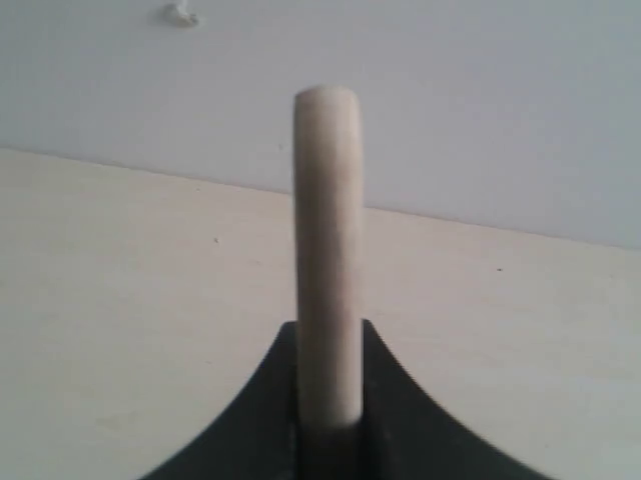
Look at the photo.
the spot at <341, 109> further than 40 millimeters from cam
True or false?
True
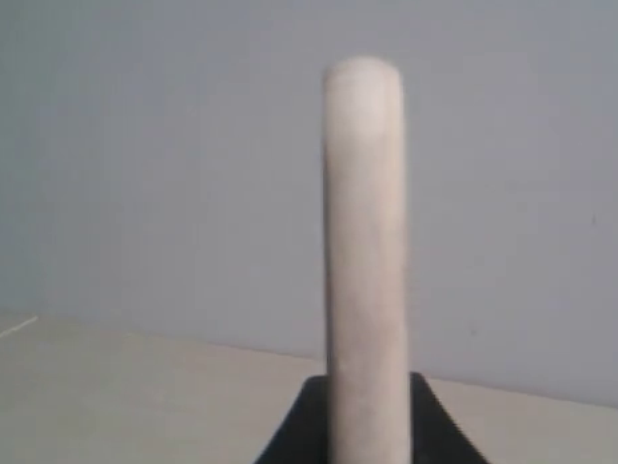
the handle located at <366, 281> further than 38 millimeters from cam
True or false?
True
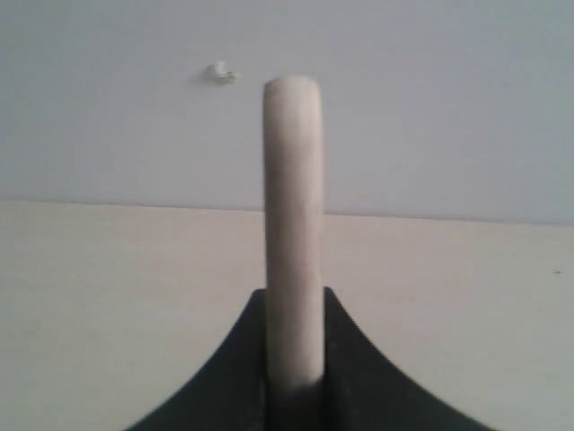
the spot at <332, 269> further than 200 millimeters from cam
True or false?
True
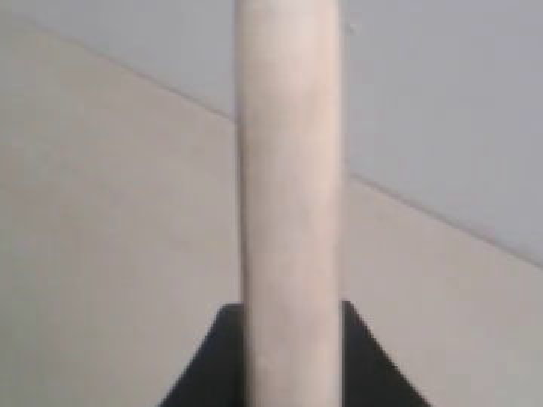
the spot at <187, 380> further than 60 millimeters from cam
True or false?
True
